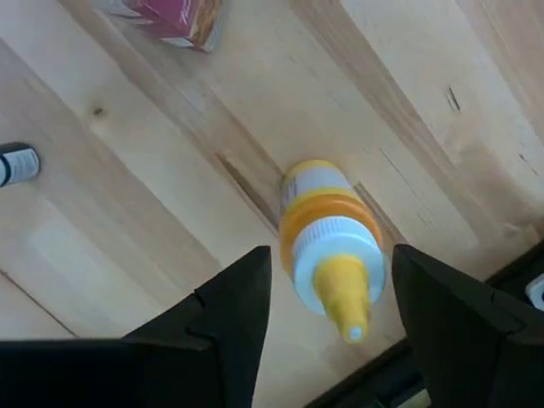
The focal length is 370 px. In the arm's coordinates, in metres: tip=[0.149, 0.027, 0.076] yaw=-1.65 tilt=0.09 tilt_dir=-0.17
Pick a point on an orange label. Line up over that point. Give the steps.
Orange label: at (312, 206)
Going straight down, the gripper lands at: (340, 265)
Error right in the image ≈ -0.008 m
Error up in the image ≈ 0.013 m
Image right, in the arm's axes = (cos(yaw), sin(yaw)) = (cos(-1.65), sin(-1.65)) = (-0.079, -0.997)
Image up, in the arm's axes = (-sin(yaw), cos(yaw)) = (0.997, -0.079)
Move = error right × image right + error up × image up = -0.008 × (-0.079, -0.997) + 0.013 × (0.997, -0.079) = (0.014, 0.007) m
New position = tip + move = (0.149, 0.027) + (0.014, 0.007) = (0.163, 0.034) m
Distance to move = √(0.014² + 0.007²) = 0.016 m
Lined up before moving (within 0.02 m)? 0.016 < 0.02, so yes
